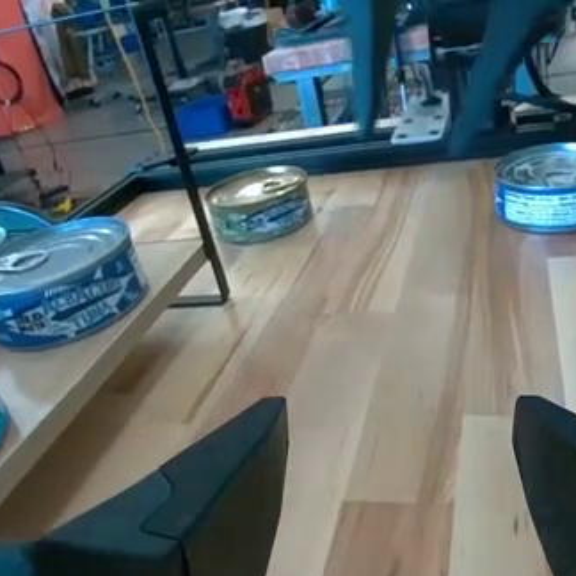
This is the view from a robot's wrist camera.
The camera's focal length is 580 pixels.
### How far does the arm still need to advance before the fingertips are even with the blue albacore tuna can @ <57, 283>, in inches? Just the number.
6.4

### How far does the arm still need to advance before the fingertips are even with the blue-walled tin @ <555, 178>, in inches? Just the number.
11.8

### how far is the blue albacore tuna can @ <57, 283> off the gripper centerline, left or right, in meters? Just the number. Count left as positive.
+0.151

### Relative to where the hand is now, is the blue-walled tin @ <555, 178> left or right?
right

